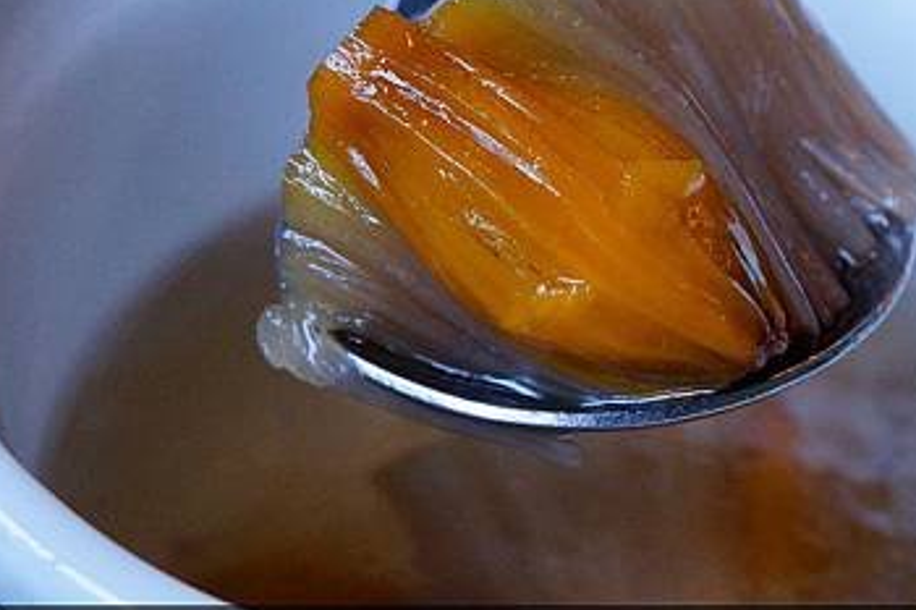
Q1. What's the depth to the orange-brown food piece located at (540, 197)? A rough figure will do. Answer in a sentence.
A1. The camera depth at the orange-brown food piece located at (540, 197) is 172mm.

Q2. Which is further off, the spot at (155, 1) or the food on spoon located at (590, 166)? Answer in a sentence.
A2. Of the spot at (155, 1) and the food on spoon located at (590, 166), the one farther from the camera is the spot at (155, 1).

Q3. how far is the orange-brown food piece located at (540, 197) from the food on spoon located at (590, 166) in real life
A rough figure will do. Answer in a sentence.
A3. The Euclidean distance from the food on spoon located at (590, 166) to the orange-brown food piece located at (540, 197) measures 4mm.

